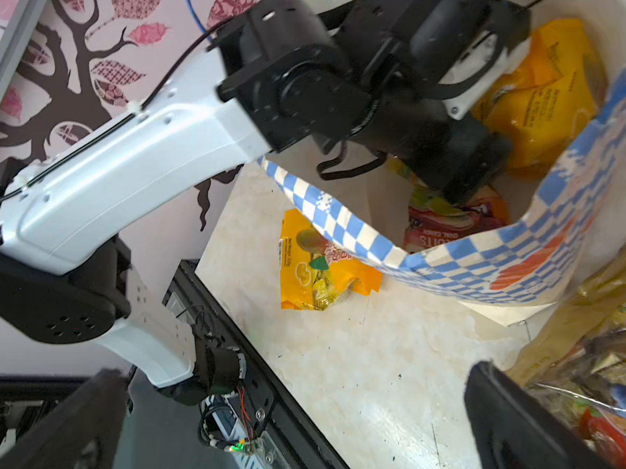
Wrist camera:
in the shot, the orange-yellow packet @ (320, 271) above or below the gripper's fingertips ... above
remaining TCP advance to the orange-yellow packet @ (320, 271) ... 31.7 cm
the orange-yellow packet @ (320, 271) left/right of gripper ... right
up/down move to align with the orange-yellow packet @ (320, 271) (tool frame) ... down 22.2 cm
